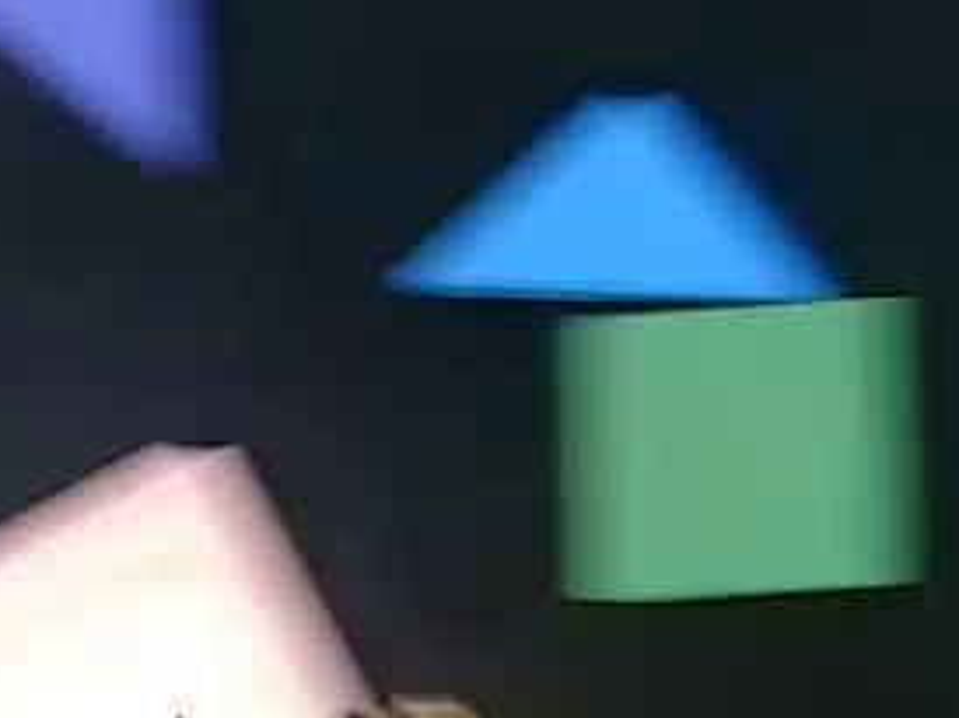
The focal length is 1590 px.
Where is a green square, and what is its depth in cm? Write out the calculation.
Pixel: (733, 439)
Opposite edges: (561, 460), (914, 441)
Span in pixels = √((914 - 561)² + (460 - 441)²) = 354 px
Real span ≈ 4.4 cm
Depth = focal length · real span / span in pixels = 1590 · 4.4 / 354 = 19.8 cm
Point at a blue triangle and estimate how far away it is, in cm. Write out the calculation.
Pixel: (624, 204)
Opposite edges: (614, 99), (614, 299)
Span in pixels = 299 - 99 = 200 px
Real span ≈ 2.4 cm
Depth = focal length · real span / span in pixels = 1590 · 2.4 / 200 = 19.1 cm
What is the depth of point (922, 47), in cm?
20.1
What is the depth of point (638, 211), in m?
0.194
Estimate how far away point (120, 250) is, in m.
0.205
